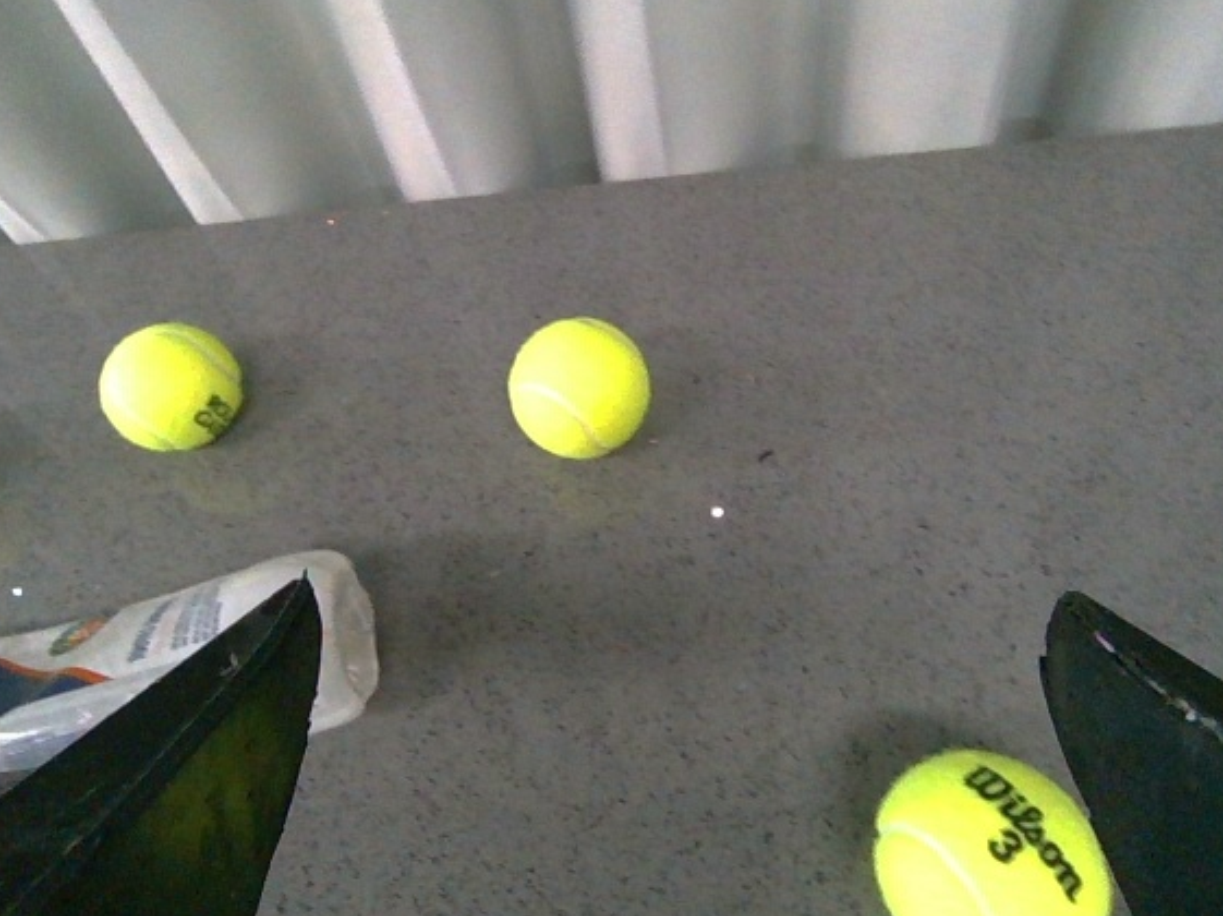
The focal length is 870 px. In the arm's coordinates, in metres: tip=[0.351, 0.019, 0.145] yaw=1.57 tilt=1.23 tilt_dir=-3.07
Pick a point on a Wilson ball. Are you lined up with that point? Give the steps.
Wilson ball: pixel (986, 847)
Going straight down, the gripper lands: below the image
Error right in the image ≈ 0.074 m
Error up in the image ≈ 0.020 m
Image right, in the arm's axes = (cos(yaw), sin(yaw)) = (cos(1.57), sin(1.57)) = (0.001, 1.000)
Image up, in the arm's axes = (-sin(yaw), cos(yaw)) = (-1.000, 0.001)
Move = error right × image right + error up × image up = 0.074 × (0.001, 1.000) + 0.020 × (-1.000, 0.001) = (-0.020, 0.074) m
New position = tip + move = (0.351, 0.019) + (-0.020, 0.074) = (0.331, 0.093) m
Length of the move = √((-0.020)² + 0.074²) = 0.077 m
Lined up (within 0.02 m)? 0.077 ≥ 0.02, so no
